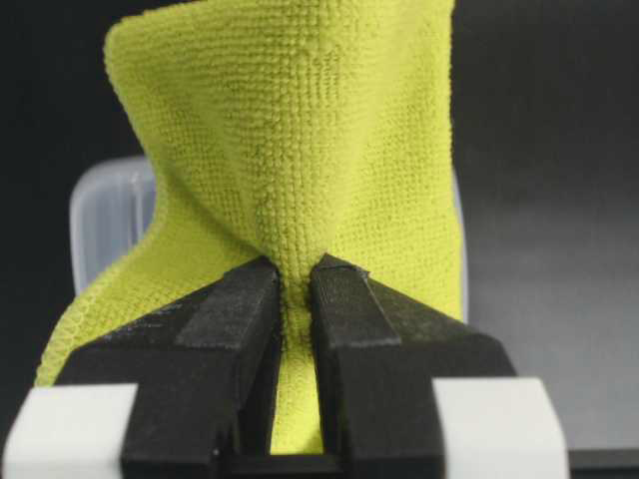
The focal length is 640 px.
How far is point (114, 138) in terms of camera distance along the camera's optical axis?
14.55 inches

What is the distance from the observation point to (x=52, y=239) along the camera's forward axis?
1.232 ft

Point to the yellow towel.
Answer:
[300, 130]

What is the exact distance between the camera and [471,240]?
0.371m

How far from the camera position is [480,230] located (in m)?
0.370

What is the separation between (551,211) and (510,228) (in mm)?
26

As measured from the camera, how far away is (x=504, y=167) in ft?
1.201

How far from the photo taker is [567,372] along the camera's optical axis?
379 millimetres

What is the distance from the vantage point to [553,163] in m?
0.366

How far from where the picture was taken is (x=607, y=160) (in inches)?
14.35

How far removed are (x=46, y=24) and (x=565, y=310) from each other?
1.152 ft

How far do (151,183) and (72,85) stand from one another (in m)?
0.088

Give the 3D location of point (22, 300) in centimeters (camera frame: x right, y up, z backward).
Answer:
(-17.1, -3.9, -37.8)

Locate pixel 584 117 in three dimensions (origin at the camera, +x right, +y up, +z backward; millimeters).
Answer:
(160, 68, -365)

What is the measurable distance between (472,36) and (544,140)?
7.4 centimetres
